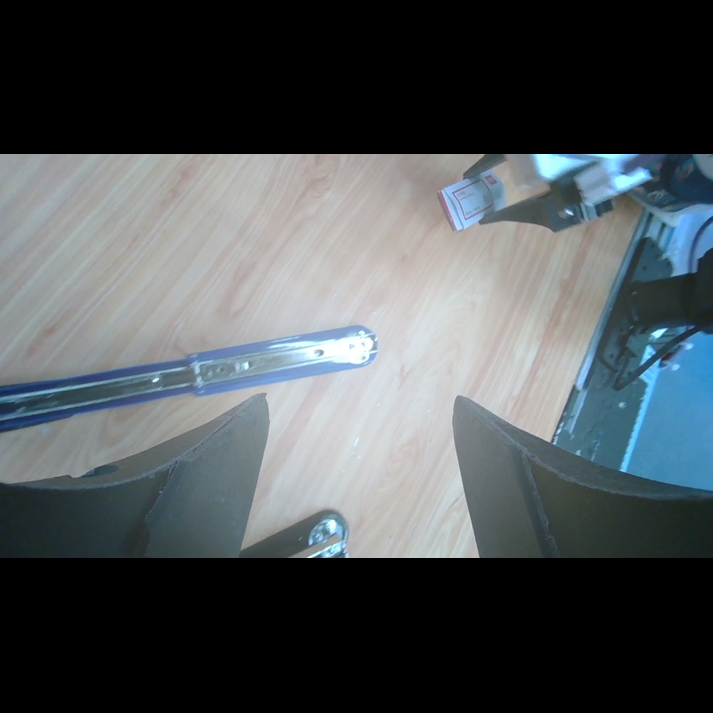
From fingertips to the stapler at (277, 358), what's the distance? 0.138 meters
